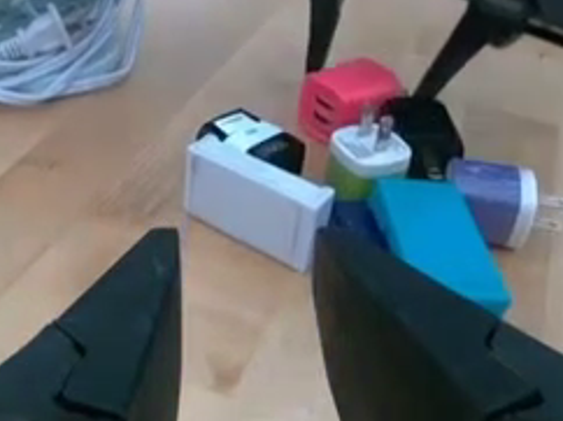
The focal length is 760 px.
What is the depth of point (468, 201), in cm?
30.8
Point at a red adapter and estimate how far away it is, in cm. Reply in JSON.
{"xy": [357, 82], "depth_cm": 37.6}
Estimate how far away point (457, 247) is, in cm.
27.7
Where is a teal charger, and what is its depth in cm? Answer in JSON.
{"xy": [424, 215], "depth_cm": 29.0}
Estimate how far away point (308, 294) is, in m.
0.295
